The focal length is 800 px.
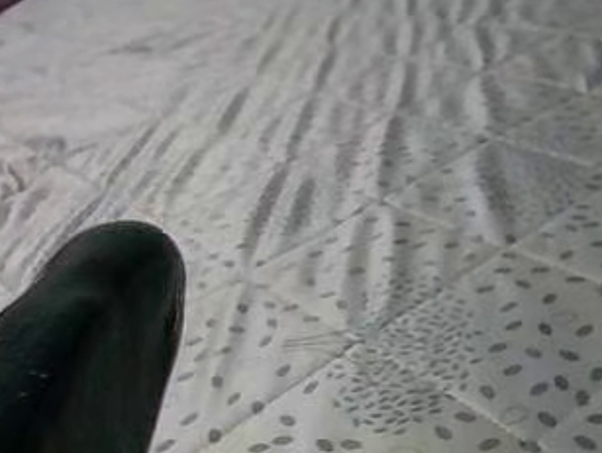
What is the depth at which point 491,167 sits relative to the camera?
0.491m

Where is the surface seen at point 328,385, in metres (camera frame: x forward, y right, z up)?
(0.351, 0.012, -0.070)

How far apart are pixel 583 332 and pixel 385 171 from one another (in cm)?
21.2

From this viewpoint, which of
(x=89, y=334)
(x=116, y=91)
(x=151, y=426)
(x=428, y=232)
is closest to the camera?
(x=89, y=334)

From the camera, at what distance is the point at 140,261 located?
93 millimetres

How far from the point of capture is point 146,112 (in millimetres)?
741

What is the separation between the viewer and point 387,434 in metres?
0.316

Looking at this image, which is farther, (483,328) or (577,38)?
(577,38)

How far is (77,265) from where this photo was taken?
0.088 meters

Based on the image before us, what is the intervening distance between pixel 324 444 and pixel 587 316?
131 mm

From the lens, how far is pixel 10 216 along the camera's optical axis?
61.0 cm

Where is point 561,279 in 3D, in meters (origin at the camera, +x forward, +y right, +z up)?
(0.375, 0.126, -0.026)

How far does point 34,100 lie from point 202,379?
0.568 metres

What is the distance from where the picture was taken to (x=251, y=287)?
438 millimetres

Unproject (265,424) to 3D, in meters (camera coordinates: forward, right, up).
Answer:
(0.340, -0.015, -0.084)

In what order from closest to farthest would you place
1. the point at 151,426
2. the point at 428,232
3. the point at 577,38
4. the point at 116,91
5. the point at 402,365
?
the point at 151,426
the point at 402,365
the point at 428,232
the point at 577,38
the point at 116,91

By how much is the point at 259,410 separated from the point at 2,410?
0.291 metres

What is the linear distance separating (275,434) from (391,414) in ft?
0.161

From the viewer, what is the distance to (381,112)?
60.9 centimetres

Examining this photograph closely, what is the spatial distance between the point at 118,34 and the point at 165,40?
0.348 feet

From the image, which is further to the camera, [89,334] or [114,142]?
[114,142]

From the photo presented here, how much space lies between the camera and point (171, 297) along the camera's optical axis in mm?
104

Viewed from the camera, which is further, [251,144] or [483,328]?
[251,144]
